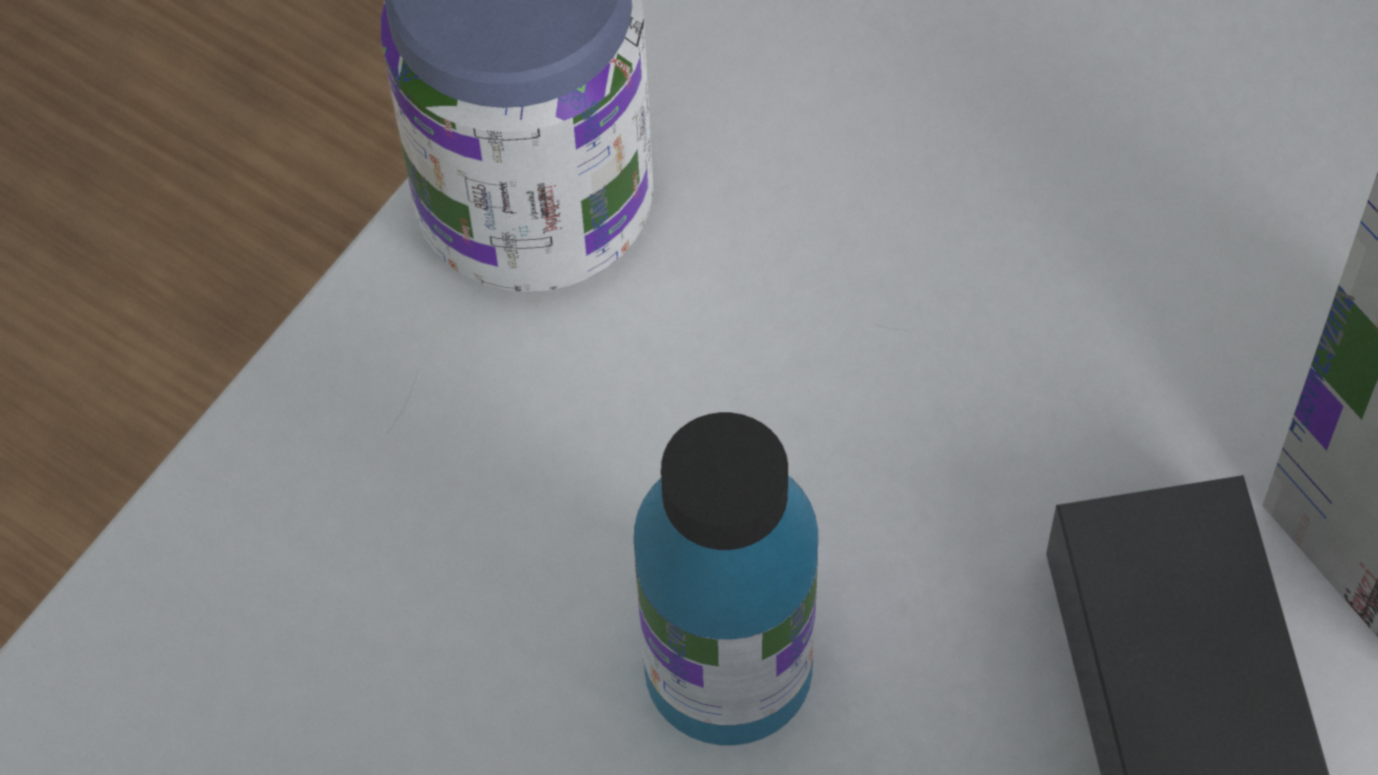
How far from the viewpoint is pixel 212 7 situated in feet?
5.719

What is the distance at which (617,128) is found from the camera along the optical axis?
79.6 cm

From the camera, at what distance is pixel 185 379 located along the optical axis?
1.625 m

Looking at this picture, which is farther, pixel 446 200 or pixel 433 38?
pixel 446 200

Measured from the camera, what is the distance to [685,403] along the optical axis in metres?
0.835

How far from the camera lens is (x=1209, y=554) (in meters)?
0.774

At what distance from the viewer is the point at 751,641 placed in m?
0.726

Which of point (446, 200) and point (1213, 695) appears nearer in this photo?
point (1213, 695)

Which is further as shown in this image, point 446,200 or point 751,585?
point 446,200

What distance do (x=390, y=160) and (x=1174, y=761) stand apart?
1.012 metres

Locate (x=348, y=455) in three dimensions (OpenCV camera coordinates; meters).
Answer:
(-0.095, 0.019, 0.829)

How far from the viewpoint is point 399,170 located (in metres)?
1.687

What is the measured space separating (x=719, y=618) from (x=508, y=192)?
149 mm

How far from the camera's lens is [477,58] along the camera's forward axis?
76.0 cm

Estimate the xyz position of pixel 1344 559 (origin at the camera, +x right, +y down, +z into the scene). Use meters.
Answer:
(0.174, 0.046, 0.788)

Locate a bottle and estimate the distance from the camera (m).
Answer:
[726, 582], 0.705 m

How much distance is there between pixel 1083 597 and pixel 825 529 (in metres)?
0.081

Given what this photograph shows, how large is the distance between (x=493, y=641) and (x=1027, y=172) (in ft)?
0.697
